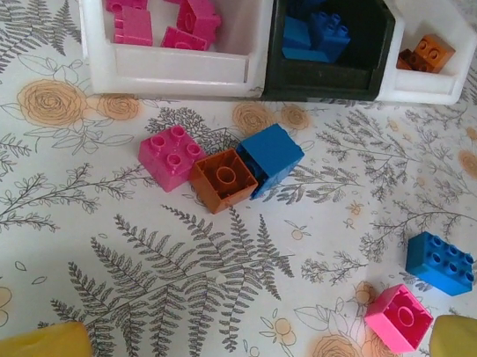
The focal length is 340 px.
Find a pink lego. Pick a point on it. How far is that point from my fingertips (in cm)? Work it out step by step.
Where the fingertips would meet: at (259, 336), depth ~ 9.4 cm
Pink lego: at (397, 316), depth ~ 22.1 cm
Forward = object depth - fingertip depth = 22.1 - 9.4 = 12.7 cm
Right of the fingertips ~ 9.2 cm
Down from the fingertips ~ 3.4 cm
Total distance = sqrt(forward**2 + right**2 + down**2) = sqrt(12.7**2 + 9.2**2 + 3.4**2) = 16.0 cm
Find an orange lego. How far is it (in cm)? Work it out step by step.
Position in the image: (223, 182)
Edge pixels: (207, 157), (237, 202)
Span in the image = sqrt((237 - 207)**2 + (202 - 157)**2) = 54 px
True span ~ 3.6 cm
Depth = focal length * true span / span in the image = 340 * 3.6 / 54 = 22.7 cm
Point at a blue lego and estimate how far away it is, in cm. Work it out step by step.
Position in the image: (435, 259)
Edge pixels: (430, 283), (451, 244)
Span in the image = sqrt((451 - 430)**2 + (283 - 244)**2) = 44 px
True span ~ 3.5 cm
Depth = focal length * true span / span in the image = 340 * 3.5 / 44 = 27.0 cm
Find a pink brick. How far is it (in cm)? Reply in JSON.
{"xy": [198, 19], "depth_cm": 26.9}
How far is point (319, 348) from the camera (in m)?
0.22
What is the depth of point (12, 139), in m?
0.20
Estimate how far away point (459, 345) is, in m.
0.08
